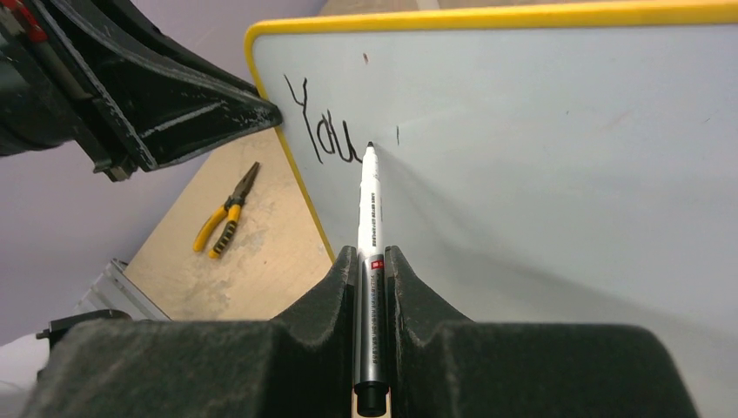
Q1. What's farther from the viewpoint: the whiteboard seen at x=566, y=157 or the surface at x=291, y=292?
A1. The surface at x=291, y=292

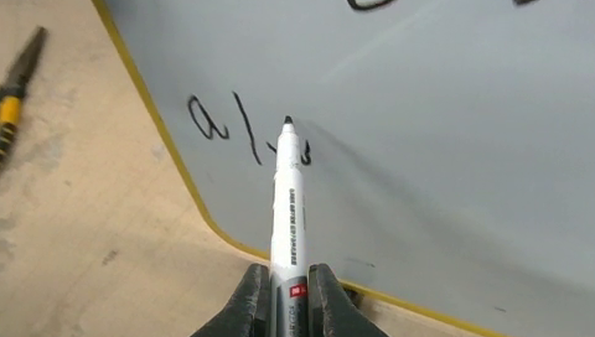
Q2. What's farther from the viewpoint: the slim white marker seen at x=288, y=217 or the surface at x=201, y=125?
A2. The surface at x=201, y=125

